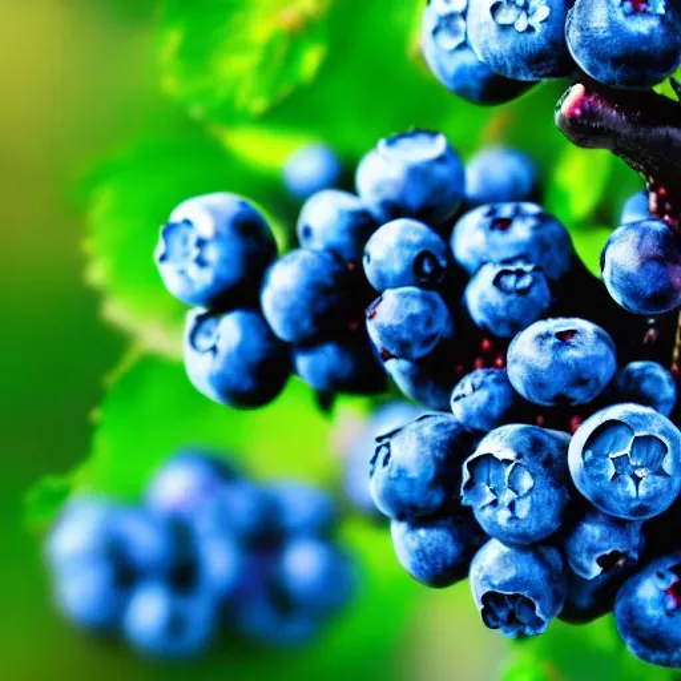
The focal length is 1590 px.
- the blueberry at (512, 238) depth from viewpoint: 7 inches
